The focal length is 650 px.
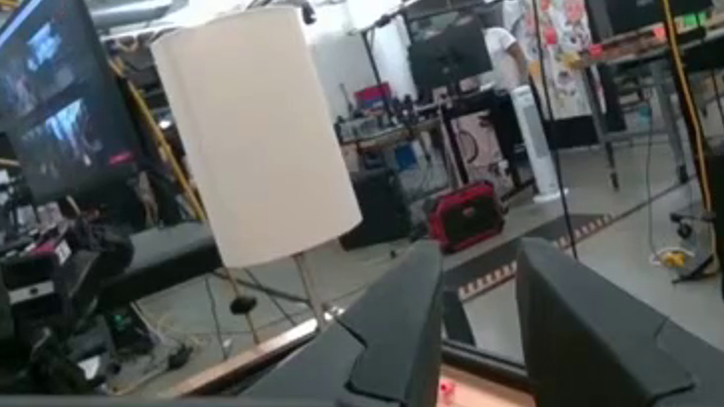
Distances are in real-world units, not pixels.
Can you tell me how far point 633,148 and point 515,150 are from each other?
91.0 cm

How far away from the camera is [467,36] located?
4258 millimetres

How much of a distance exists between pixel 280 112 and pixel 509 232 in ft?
11.36

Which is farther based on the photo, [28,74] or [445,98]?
[445,98]

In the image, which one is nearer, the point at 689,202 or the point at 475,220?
the point at 689,202

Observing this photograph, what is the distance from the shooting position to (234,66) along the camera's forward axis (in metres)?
0.63

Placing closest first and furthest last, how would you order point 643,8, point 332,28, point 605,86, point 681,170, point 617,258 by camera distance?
1. point 643,8
2. point 617,258
3. point 681,170
4. point 605,86
5. point 332,28

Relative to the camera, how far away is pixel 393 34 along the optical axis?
492.1 cm

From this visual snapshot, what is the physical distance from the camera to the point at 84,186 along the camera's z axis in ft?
4.01

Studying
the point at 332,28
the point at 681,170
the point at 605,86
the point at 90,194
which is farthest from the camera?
the point at 332,28

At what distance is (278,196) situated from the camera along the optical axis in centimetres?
64.7

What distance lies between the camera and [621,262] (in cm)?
294.7

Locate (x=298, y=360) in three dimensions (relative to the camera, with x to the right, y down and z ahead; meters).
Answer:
(-0.006, 0.016, 0.069)

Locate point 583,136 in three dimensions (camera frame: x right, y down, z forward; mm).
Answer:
(1636, -491, 4616)

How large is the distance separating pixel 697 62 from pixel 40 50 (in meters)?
2.20

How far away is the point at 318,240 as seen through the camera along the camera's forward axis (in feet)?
2.17

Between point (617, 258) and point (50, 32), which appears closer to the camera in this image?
point (50, 32)

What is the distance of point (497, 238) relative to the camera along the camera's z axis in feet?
13.03

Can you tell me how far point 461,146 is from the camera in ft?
14.40

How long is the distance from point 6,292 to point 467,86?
4.00 m

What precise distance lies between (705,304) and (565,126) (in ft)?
8.48

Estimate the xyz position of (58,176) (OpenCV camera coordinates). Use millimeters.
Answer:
(-574, -55, 1295)

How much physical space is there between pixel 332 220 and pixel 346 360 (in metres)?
0.60
